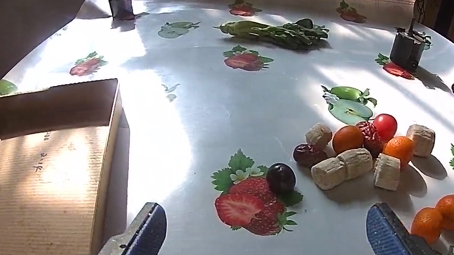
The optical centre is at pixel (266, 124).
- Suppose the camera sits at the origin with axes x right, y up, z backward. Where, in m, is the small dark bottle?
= (-0.344, 0.295, -0.570)
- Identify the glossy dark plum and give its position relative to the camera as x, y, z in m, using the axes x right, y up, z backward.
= (0.012, -0.045, -0.243)
